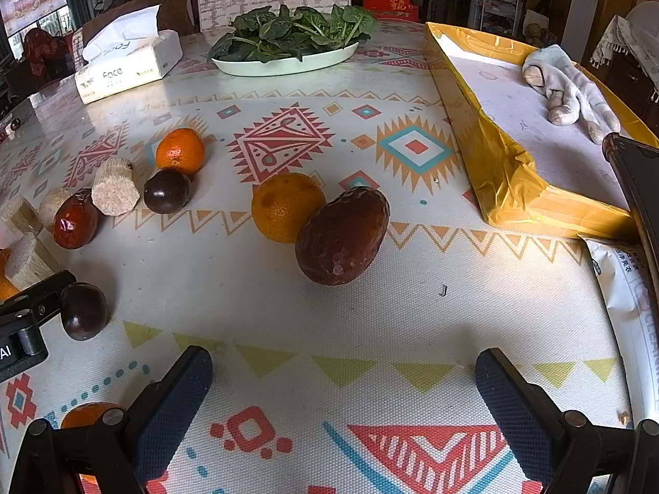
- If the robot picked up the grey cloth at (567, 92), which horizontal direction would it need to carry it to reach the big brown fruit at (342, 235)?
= left
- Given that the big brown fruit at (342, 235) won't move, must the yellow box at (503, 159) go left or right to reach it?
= left
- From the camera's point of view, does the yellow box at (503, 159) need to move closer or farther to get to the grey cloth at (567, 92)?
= farther
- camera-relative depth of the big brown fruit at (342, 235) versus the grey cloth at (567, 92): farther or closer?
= closer
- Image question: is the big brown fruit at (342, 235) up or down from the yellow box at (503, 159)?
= down
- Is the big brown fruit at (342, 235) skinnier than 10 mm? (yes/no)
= no
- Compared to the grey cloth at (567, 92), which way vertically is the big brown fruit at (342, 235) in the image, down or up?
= down
